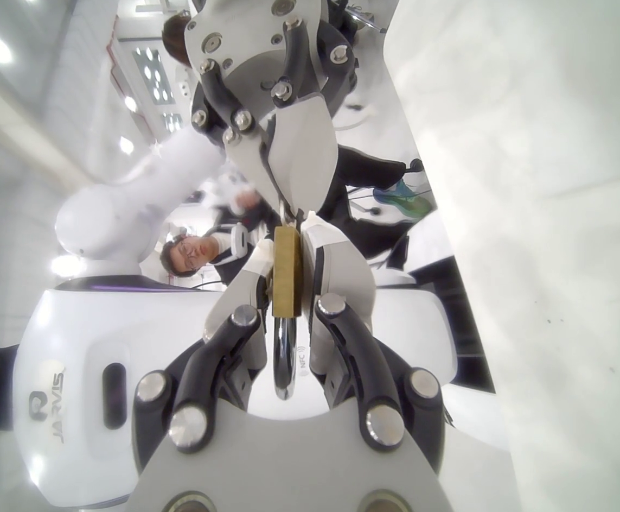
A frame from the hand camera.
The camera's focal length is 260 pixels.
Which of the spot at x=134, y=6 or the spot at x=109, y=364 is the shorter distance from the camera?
the spot at x=109, y=364
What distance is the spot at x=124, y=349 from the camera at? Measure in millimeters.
about 283 mm
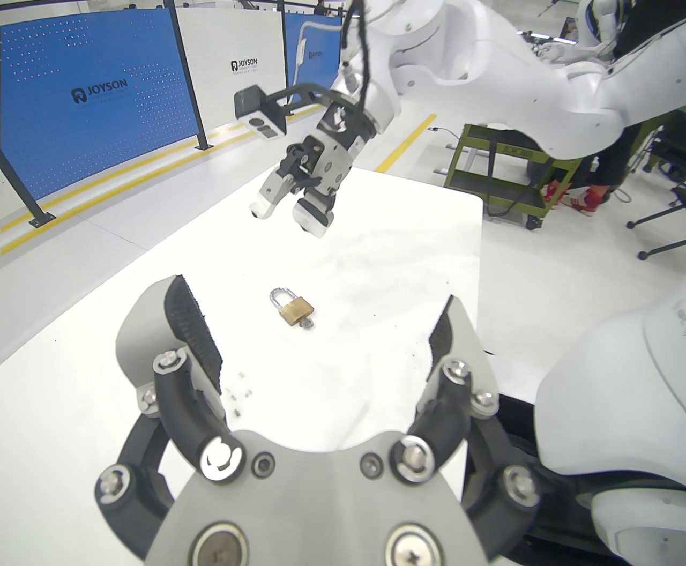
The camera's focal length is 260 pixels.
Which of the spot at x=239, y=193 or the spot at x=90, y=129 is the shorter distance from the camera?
the spot at x=239, y=193
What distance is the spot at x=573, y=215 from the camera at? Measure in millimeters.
about 1921 mm
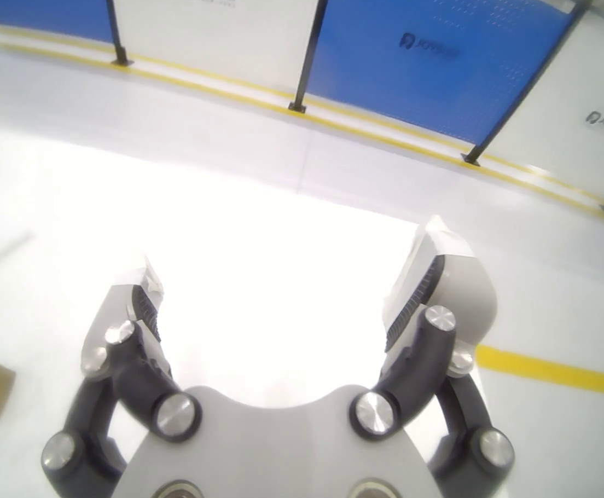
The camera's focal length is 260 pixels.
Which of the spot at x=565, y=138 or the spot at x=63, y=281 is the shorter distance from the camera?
the spot at x=63, y=281
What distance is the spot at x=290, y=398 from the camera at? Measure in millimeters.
about 261 mm
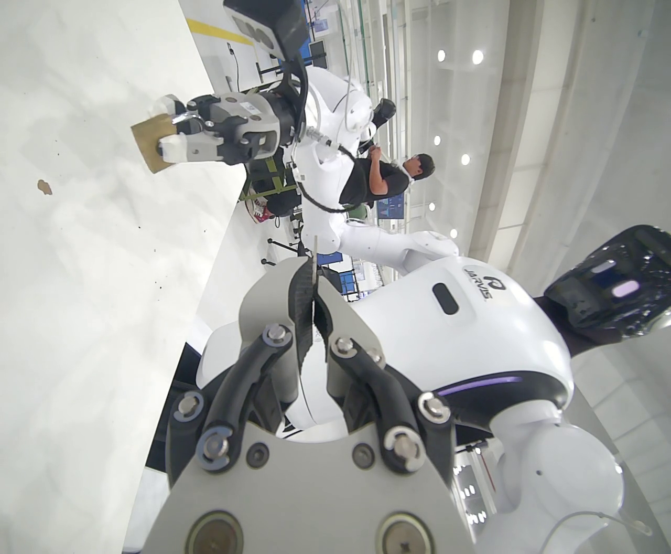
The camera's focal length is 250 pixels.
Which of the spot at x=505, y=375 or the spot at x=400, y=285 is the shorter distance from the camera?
the spot at x=505, y=375
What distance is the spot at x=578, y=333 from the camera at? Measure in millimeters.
about 412 mm
